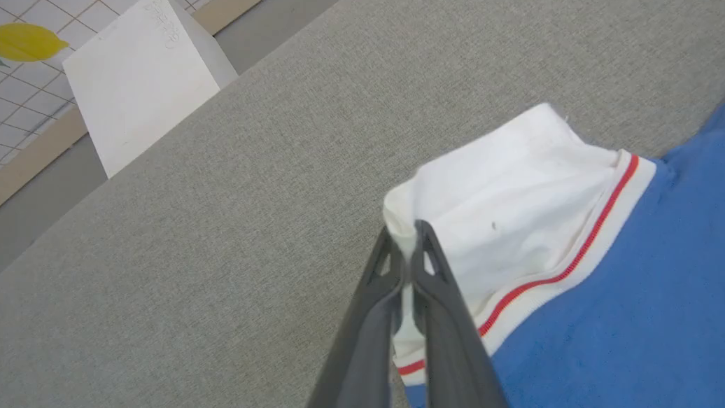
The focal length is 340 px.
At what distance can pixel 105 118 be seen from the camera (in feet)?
1.922

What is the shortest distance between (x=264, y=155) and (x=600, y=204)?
7.91 inches

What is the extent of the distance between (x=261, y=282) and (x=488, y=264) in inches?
5.17

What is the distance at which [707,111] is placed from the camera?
16.7cm

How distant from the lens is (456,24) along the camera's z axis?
221 millimetres

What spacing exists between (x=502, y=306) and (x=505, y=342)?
0.018 metres

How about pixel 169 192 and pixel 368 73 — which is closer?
pixel 368 73

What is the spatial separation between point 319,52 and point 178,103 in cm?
39.4

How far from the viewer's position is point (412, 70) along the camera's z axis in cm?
22.0

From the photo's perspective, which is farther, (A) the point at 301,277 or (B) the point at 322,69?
(B) the point at 322,69

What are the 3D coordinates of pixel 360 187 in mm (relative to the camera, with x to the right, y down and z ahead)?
(-1, -10, 207)

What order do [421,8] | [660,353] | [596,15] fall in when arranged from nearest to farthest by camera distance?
[660,353]
[596,15]
[421,8]

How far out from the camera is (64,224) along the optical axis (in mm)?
276

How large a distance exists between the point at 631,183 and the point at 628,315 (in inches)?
2.59

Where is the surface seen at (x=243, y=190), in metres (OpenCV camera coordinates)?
(-0.077, -0.009, 0.231)

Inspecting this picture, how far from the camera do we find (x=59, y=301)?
0.832 feet

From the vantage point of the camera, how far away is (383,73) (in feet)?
0.741

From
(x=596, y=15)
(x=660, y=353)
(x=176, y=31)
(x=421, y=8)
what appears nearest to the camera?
(x=660, y=353)

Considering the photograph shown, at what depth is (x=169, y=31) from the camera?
0.587m

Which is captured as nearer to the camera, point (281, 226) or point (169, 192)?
point (281, 226)

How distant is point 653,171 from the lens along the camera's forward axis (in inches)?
6.33

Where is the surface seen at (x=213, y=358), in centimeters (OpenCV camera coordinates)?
(-8.8, 9.1, 20.7)

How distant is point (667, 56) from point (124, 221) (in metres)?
0.366
